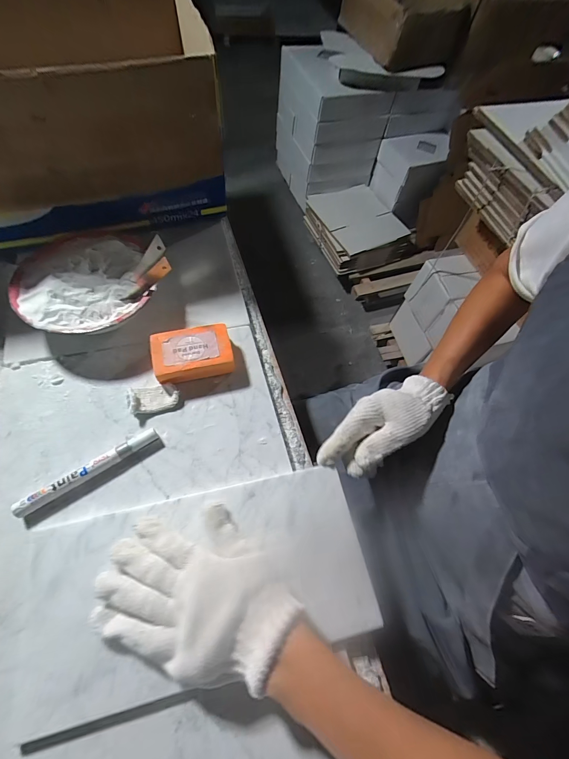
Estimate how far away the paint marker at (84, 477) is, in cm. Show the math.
Opposite edges: (12, 514), (156, 433)
Physical span across the view: about 17.3 cm
Span in the image = sqrt((156 - 12)^2 + (514 - 433)^2) = 165 px
Focal length: about 330 px
Depth = focal length * physical span / span in the image = 330 * 17.3 / 165 = 34.6 cm
